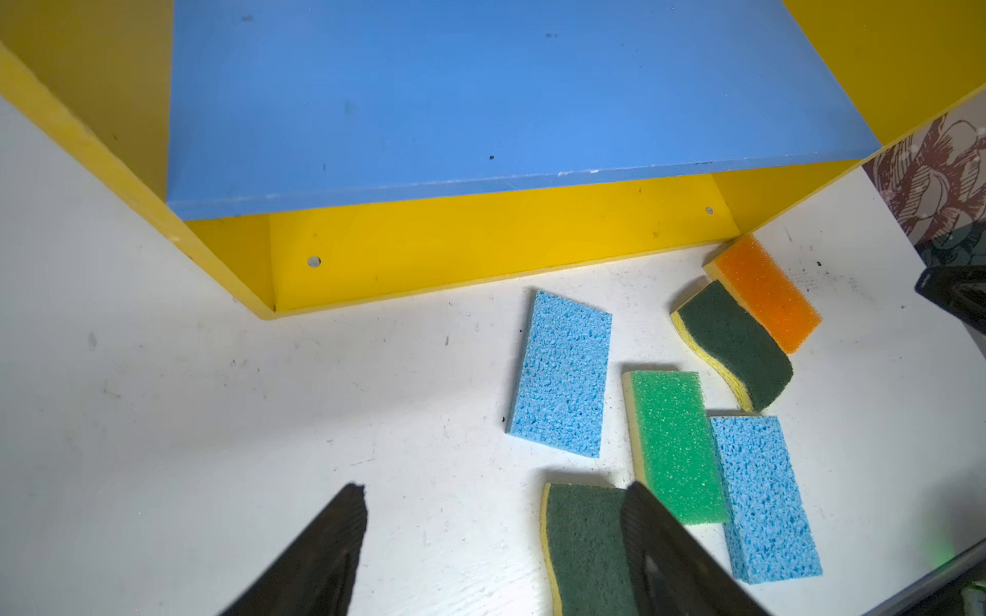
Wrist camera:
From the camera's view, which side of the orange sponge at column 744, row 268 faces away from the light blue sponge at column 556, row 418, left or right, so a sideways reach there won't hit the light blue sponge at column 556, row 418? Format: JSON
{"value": "right"}
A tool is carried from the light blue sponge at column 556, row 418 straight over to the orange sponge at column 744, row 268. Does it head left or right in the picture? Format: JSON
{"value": "right"}
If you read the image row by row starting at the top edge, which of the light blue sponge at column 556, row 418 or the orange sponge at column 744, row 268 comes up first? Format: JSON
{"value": "the orange sponge"}
